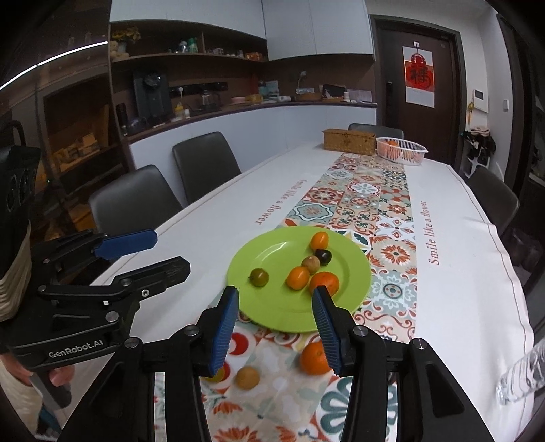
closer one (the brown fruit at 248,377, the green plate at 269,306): brown fruit
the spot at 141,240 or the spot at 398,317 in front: spot at 141,240
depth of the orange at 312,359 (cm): 19
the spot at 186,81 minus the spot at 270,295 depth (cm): 94
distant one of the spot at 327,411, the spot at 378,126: spot at 378,126
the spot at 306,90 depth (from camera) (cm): 181
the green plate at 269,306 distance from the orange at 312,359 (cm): 10
